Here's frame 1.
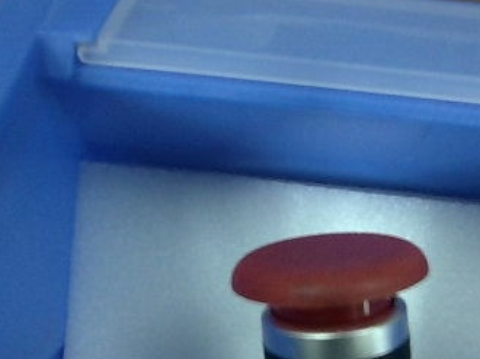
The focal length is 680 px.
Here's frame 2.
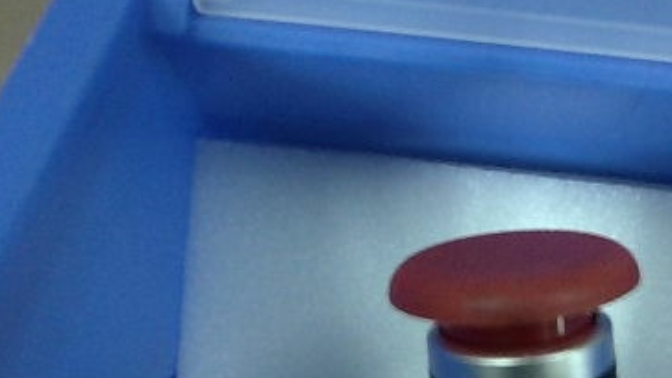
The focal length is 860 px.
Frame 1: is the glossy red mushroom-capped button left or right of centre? right
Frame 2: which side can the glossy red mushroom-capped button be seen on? right
